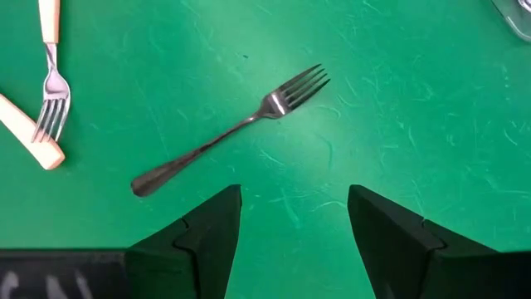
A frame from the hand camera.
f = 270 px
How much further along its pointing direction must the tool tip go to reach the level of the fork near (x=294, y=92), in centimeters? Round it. 18
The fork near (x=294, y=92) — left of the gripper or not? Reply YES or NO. NO
